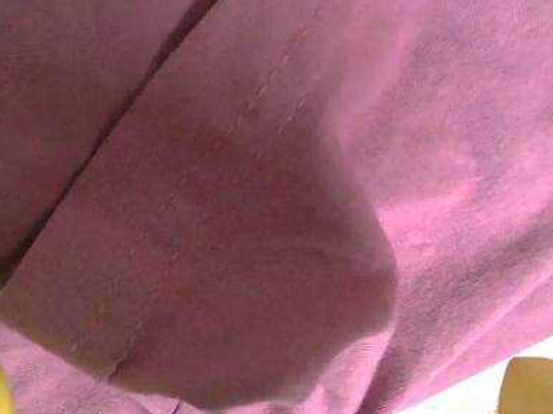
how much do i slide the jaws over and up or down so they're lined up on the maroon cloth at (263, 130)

About 0.1 centimetres right and 3.8 centimetres up.

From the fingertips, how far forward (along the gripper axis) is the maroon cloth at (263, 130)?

Approx. 2.1 centimetres.

